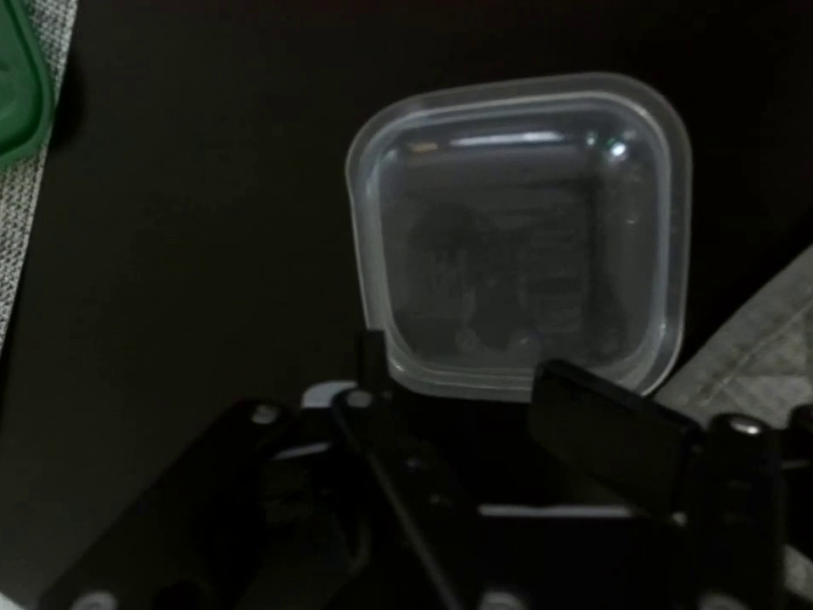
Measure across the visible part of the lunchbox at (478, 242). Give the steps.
Real size ≈ 9.5 cm
Edges: (356, 251), (689, 228)
Size in the image = √((689 − 356)² + (251 − 228)²) = 334 px
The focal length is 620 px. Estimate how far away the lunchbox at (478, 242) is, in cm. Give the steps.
Distance from the camera = focal length × real size / size in the image = 620 × 9.5 / 334 = 17.6 cm
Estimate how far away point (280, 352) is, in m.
0.227
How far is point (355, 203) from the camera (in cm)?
19.5
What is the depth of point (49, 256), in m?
0.251
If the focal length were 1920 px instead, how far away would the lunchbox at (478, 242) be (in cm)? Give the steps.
Distance from the camera = focal length × real size / size in the image = 1920 × 9.5 / 334 = 54.6 cm
